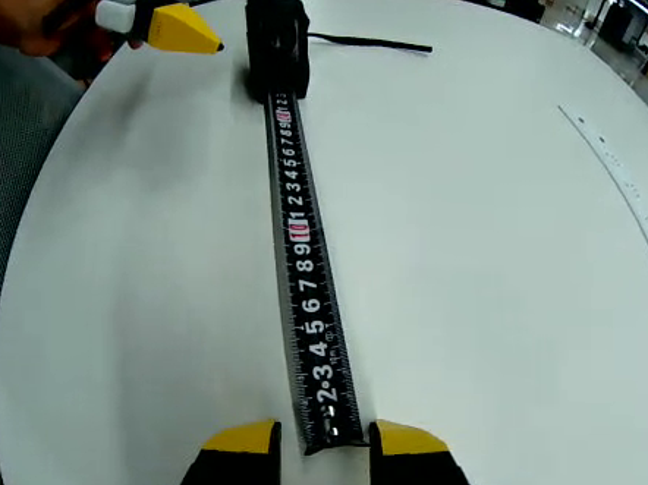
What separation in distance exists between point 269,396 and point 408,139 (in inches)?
7.78

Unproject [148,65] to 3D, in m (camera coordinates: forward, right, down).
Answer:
(0.319, -0.234, -0.247)

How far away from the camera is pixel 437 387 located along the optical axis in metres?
0.134

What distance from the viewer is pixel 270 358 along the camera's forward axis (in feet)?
0.469

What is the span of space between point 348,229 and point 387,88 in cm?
16.5

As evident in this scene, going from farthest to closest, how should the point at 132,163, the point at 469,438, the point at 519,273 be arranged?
the point at 132,163 > the point at 519,273 > the point at 469,438

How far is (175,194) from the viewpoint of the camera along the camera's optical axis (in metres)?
0.196

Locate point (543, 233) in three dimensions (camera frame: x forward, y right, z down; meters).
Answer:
(0.181, 0.156, -0.011)

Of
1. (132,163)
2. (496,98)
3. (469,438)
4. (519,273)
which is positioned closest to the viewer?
(469,438)

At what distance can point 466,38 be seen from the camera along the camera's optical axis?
361mm

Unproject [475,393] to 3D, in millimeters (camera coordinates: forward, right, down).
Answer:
(131, 78, 76)

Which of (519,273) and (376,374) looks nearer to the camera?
(376,374)

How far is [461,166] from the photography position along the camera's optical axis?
0.209m

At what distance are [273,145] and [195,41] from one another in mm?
89

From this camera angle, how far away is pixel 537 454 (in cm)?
10.9

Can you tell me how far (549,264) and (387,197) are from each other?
4.76 inches

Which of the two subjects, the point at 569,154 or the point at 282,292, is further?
the point at 569,154

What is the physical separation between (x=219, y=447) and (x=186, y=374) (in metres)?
0.072

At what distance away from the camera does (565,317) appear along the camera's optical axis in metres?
0.150

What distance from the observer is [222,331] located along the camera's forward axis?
0.149 m

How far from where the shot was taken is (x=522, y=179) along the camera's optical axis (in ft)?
0.679

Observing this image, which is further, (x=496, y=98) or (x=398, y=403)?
(x=496, y=98)

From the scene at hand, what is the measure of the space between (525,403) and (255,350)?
5.91 inches
